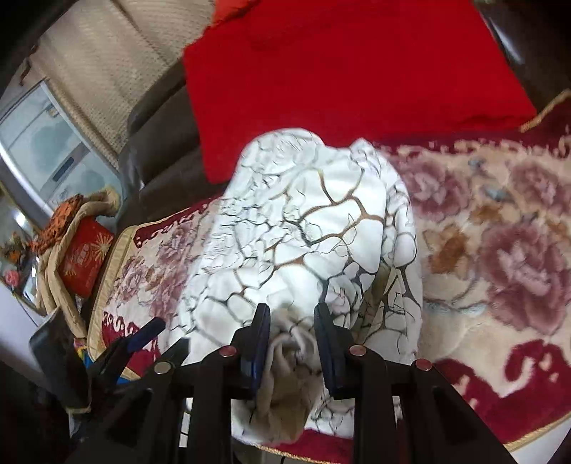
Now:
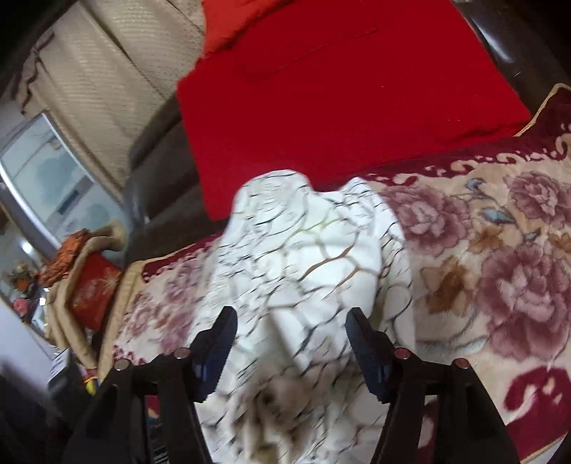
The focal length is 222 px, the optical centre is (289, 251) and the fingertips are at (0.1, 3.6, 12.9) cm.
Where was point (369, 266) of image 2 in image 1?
[376, 213]
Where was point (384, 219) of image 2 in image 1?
[390, 179]
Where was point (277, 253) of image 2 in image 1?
[285, 203]
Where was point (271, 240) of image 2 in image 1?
[279, 189]
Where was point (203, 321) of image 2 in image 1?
[202, 271]
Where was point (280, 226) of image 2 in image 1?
[289, 176]
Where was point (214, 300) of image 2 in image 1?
[215, 250]
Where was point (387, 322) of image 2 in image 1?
[397, 269]
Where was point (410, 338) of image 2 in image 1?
[418, 292]
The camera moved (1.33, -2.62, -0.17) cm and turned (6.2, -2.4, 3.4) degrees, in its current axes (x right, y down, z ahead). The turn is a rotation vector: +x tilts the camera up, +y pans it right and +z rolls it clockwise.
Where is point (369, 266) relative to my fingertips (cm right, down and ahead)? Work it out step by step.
Match in image 1: (376, 213)
Lens distortion: small
With the camera's turn undone = (376, 213) rotated by (-6.2, 2.4, -3.4) degrees = (384, 232)
Shift in y = 232 - 266 = -34 px
Pixels from centre = 232 - 251 = -19 px
Depth = (focal length · move down - pixels from centre · move ahead) / shift = (222 · (-2.62) - (-19) · (-0.17)) / (-34) = (-581.64 - 3.23) / (-34) = -584.87 / (-34) = 17.2 cm
Right of the camera ≈ 6.6 cm
Down from the camera ≈ 1.2 cm
From the fingertips = (right, down, depth) - fingertips = (6.6, 1.2, 17.2) - (0.1, 3.6, 12.9) = (6.5, -2.4, 4.3) cm
Is that point where the fingertips would close? no
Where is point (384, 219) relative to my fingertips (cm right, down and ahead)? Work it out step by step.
Match in image 1: (390, 179)
Lens distortion: too large to triangulate
Depth by eye ≈ 20.4 cm
Right of the camera ≈ 9.4 cm
Down from the camera ≈ -3.2 cm
From the fingertips = (right, down, depth) - fingertips = (9.4, -3.2, 20.4) - (0.1, 3.6, 12.9) = (9.3, -6.8, 7.5) cm
Is that point where the fingertips would close? no
